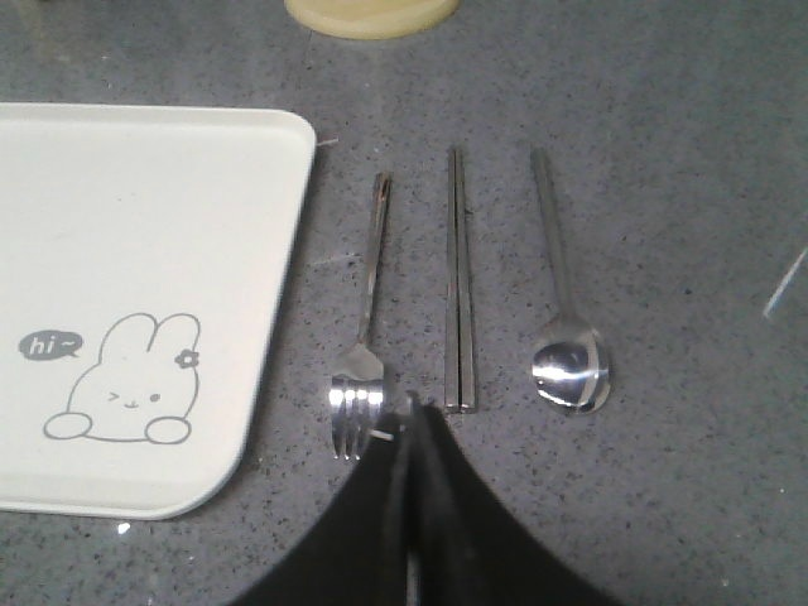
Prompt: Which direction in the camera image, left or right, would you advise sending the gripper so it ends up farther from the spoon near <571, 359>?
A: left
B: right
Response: A

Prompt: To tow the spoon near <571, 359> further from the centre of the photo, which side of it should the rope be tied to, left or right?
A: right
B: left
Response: A

